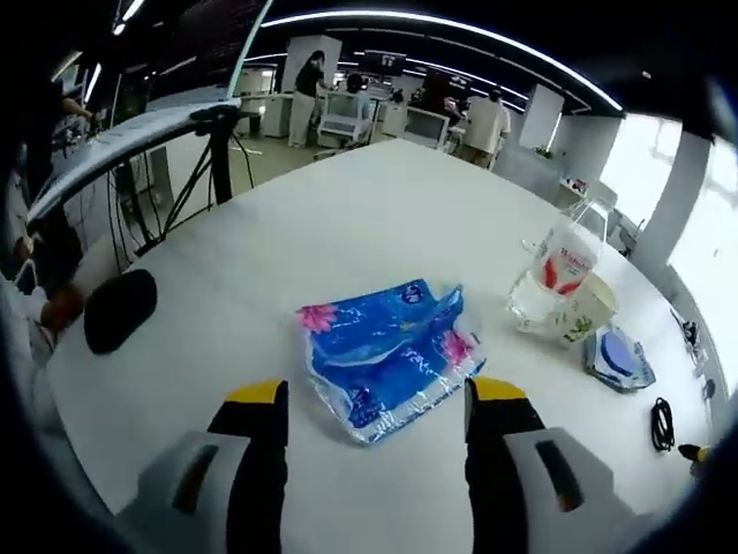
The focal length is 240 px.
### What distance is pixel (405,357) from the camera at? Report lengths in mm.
172 mm

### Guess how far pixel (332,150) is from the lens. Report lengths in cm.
281.4 cm

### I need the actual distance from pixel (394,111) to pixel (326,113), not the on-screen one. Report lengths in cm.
268.2 cm

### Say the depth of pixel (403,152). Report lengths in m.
0.697 m

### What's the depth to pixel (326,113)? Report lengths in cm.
233.3 cm

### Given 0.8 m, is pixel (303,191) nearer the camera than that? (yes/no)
Yes

